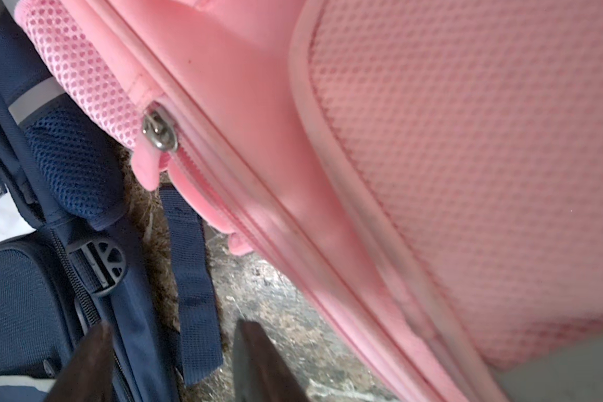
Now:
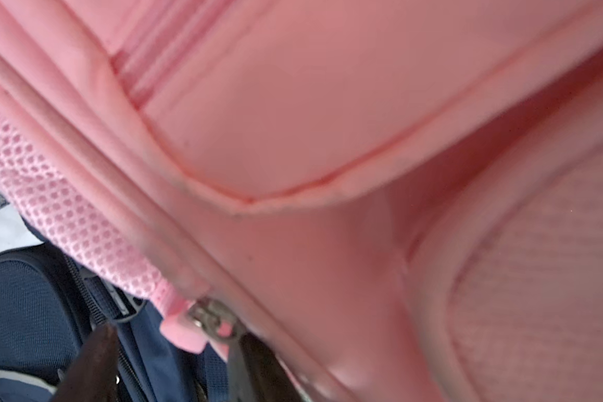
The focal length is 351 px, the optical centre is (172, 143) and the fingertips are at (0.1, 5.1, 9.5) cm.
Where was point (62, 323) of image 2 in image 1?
[50, 310]
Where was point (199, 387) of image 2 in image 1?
[179, 375]
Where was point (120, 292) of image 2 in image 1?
[99, 262]
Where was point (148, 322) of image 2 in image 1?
[126, 294]
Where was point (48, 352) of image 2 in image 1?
[35, 347]
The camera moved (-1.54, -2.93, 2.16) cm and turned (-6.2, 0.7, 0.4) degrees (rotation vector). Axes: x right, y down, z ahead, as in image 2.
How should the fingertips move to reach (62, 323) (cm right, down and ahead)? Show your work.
Same point in image 1: (50, 310)
Lens distortion: small
Corrected for the turn = (50, 310) rotated by (6.2, -0.7, -0.4) degrees = (52, 267)
Disparity in y = 267 - 323 = -56 px
Pixels from centre = 267 - 143 = 124 px
Depth = (focal length * move down - pixels from centre * move ahead) / disparity = (351 * (-2.93) - 124 * 2.16) / (-56) = (-1028.43 - 267.84) / (-56) = -1296.27 / (-56) = 23.1 cm
Right of the camera ≈ -7.3 cm
Down from the camera ≈ 11.1 cm
From the fingertips = (right, down, depth) - fingertips = (-7.3, 11.1, 23.1) - (0.1, 5.1, 9.5) = (-7.4, 6.0, 13.6) cm
Between the fingers? no
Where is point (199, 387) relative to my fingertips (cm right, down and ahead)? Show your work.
Same point in image 1: (179, 375)
Lens distortion: small
Corrected for the turn = (179, 375) rotated by (6.2, -0.7, -0.4) degrees = (176, 324)
Disparity in y = 324 - 387 = -63 px
Pixels from centre = 324 - 143 = 181 px
Depth = (focal length * move down - pixels from centre * move ahead) / disparity = (351 * (-2.93) - 181 * 2.16) / (-63) = (-1028.43 - 390.96) / (-63) = -1419.39 / (-63) = 22.5 cm
Right of the camera ≈ 1.8 cm
Down from the camera ≈ 14.6 cm
From the fingertips = (right, down, depth) - fingertips = (1.8, 14.6, 22.5) - (0.1, 5.1, 9.5) = (1.7, 9.5, 13.0) cm
Between the fingers? no
